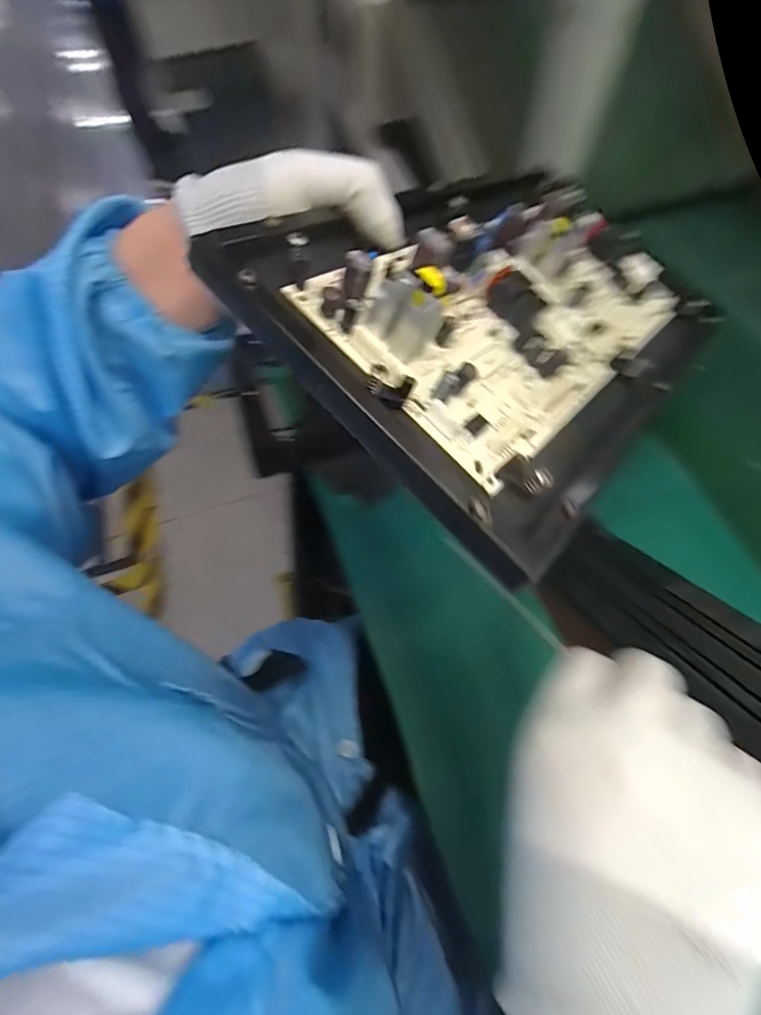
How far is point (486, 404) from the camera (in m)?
0.235
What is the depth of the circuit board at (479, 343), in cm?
25.2
